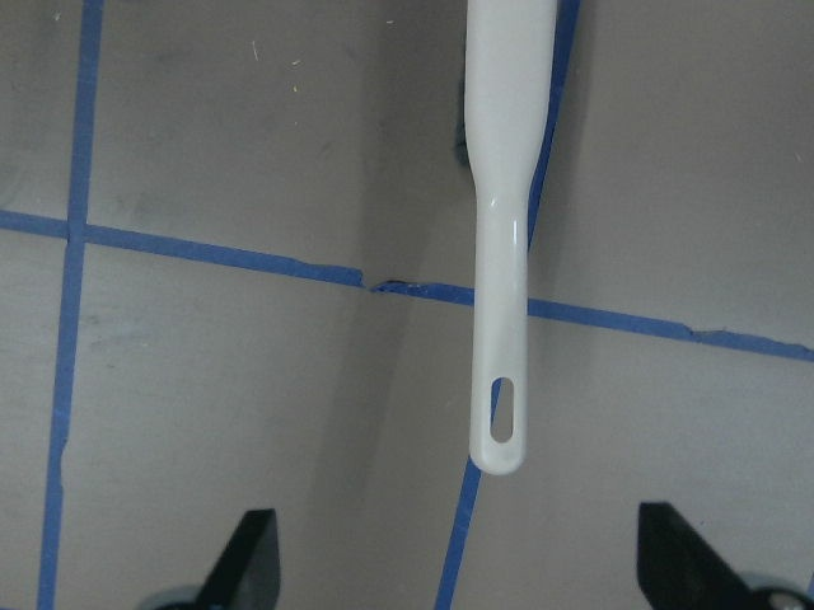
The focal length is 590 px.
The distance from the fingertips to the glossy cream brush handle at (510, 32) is 19.9 cm.
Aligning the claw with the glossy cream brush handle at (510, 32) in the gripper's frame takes 3.0 cm to the right and 16.4 cm up.
